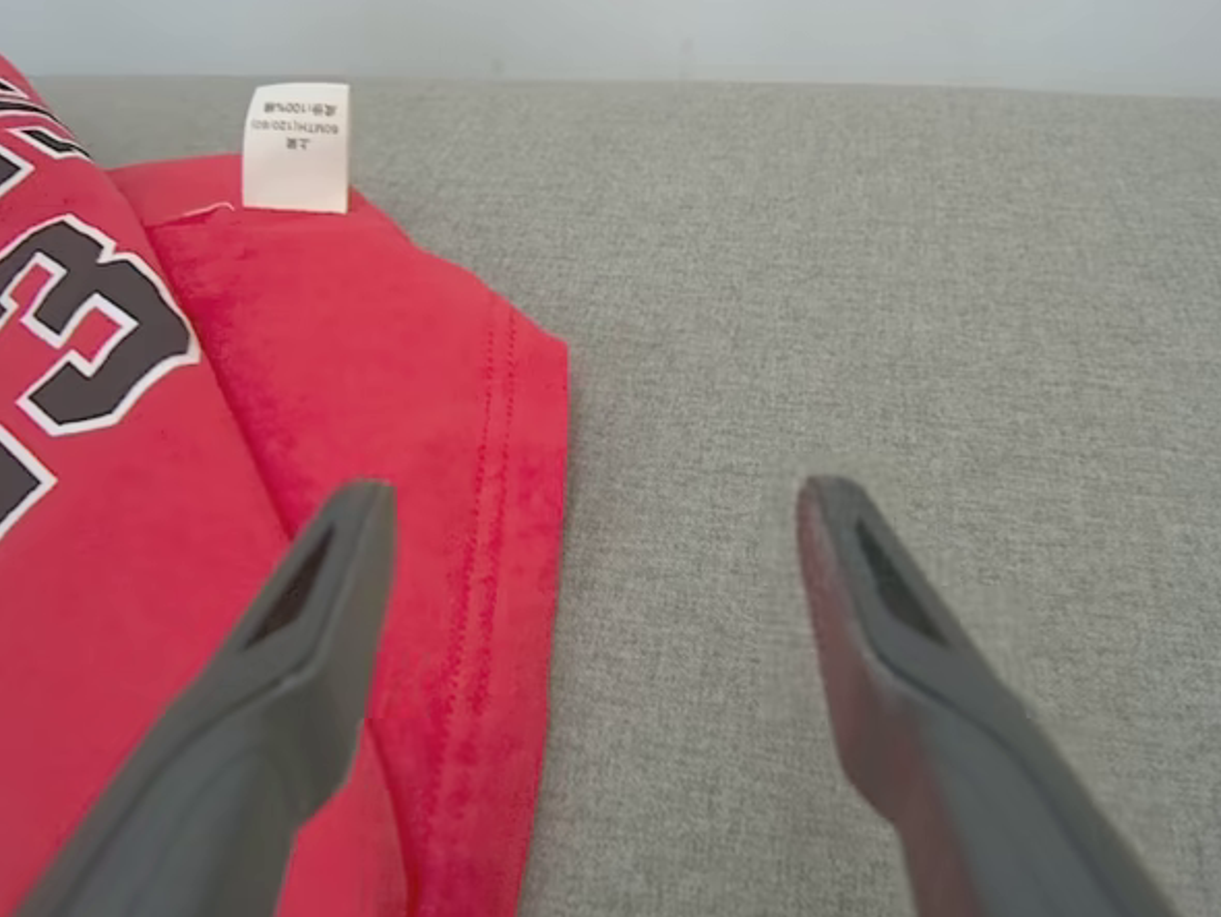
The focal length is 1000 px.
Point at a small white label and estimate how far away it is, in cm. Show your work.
Position in the image: (303, 110)
Endpoints: (295, 83), (295, 210)
Apparent size = 210 - 83 = 127 px
Actual size ≈ 2.9 cm
Distance from the camera = focal length * actual size / apparent size = 1000 * 2.9 / 127 = 22.8 cm
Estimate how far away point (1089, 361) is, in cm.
22.8
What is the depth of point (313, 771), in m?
0.085
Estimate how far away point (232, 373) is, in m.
0.214
